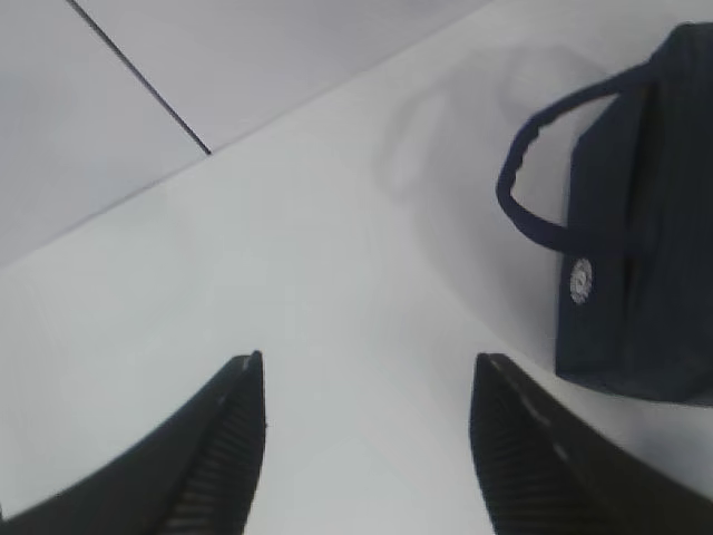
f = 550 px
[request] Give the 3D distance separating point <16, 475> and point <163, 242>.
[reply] Around 25.5 cm.
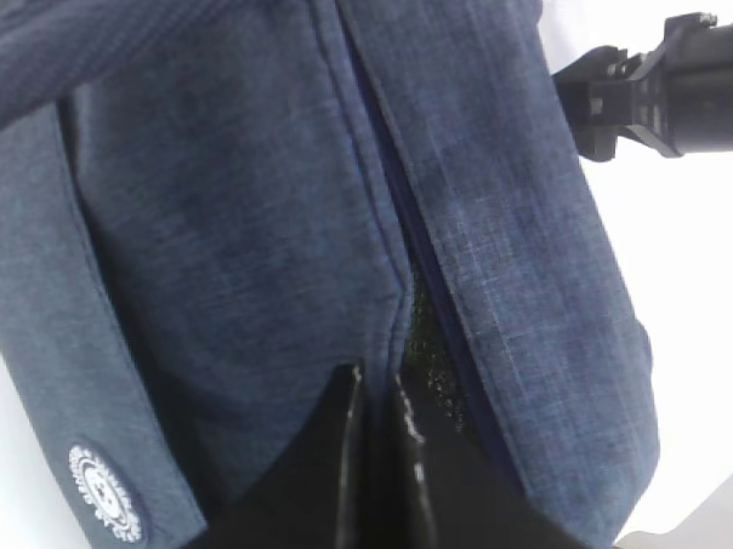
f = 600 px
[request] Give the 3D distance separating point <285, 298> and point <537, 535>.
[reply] Around 6.4 cm.
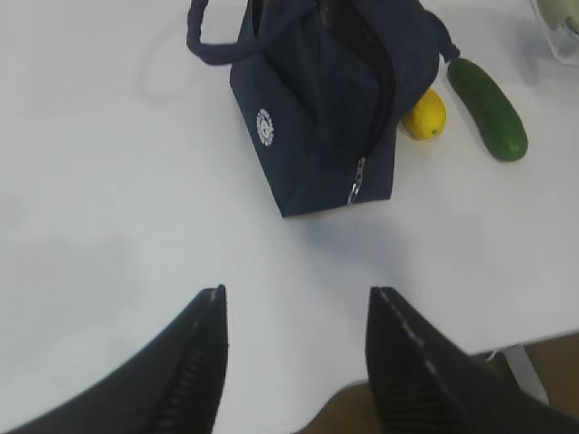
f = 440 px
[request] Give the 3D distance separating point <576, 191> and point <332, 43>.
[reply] Around 33.9 cm.
